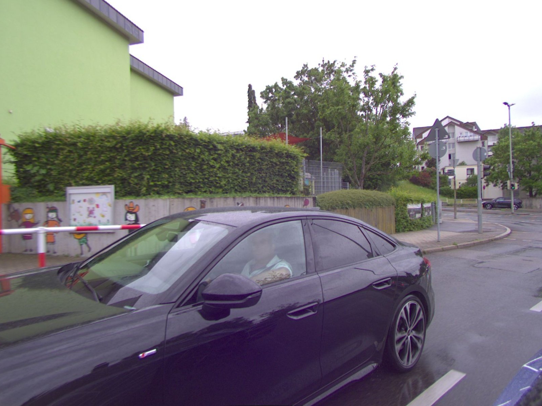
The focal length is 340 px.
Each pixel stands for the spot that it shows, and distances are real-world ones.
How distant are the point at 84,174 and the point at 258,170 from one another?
4929mm

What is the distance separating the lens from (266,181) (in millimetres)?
10914

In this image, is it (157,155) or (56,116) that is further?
(56,116)

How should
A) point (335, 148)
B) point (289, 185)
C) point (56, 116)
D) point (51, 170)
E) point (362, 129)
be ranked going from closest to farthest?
point (51, 170), point (289, 185), point (56, 116), point (362, 129), point (335, 148)

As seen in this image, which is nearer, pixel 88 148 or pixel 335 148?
pixel 88 148

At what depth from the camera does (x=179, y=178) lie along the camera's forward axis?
878 centimetres

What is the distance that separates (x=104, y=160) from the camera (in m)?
8.61

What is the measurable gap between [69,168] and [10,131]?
19.5 ft

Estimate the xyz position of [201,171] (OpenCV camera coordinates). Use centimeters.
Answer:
(-192, -85, 921)

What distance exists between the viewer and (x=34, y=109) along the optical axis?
13392 millimetres

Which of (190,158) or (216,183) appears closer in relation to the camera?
(190,158)

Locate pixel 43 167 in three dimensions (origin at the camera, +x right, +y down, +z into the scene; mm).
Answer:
(-6251, -934, 9100)

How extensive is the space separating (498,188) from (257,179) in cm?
6089

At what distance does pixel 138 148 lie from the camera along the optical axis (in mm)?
8376

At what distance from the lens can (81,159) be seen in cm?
871

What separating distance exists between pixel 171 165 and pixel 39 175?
3.58 metres

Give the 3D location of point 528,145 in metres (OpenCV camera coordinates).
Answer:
(33.15, -7.17, 43.99)

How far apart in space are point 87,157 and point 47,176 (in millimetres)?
1419

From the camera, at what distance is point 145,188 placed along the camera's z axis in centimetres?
843

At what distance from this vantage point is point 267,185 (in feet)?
36.0

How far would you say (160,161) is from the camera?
837 centimetres

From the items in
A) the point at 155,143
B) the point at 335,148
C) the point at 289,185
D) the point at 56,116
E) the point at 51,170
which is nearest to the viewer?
the point at 155,143

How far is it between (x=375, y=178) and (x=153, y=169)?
5604 centimetres
